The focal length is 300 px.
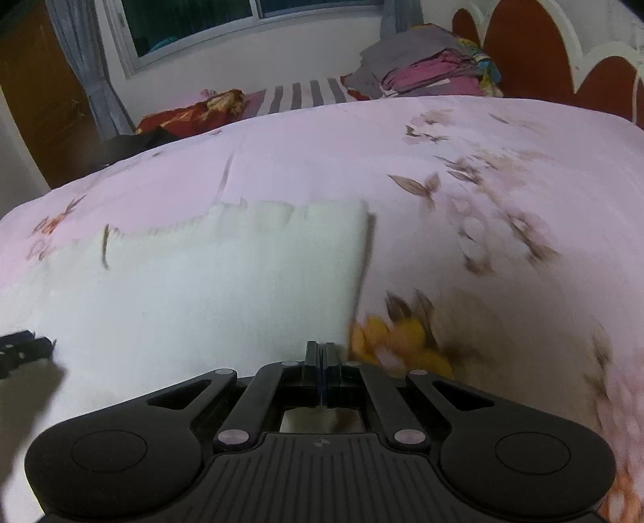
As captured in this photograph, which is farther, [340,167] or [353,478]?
[340,167]

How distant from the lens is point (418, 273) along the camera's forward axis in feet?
0.661

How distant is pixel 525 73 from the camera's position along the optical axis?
0.801m

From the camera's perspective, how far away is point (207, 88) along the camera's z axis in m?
1.499

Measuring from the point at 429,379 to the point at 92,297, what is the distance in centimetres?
28.6

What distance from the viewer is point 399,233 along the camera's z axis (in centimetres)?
22.7

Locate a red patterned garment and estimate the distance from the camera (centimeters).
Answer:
[193,113], 114.8 centimeters

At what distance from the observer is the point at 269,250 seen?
22.4 cm

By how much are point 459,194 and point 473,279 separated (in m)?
0.096

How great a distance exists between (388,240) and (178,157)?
0.331 meters

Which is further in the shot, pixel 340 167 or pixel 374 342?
pixel 340 167

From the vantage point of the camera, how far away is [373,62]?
1172mm

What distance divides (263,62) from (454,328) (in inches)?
74.24

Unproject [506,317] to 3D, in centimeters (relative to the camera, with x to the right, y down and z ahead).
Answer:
(12.1, 2.5, 16.8)

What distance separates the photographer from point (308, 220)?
0.791 ft

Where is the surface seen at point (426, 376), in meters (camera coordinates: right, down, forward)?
(0.033, 0.030, 0.087)

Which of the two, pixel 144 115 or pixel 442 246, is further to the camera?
pixel 144 115

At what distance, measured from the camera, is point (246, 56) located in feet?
4.559
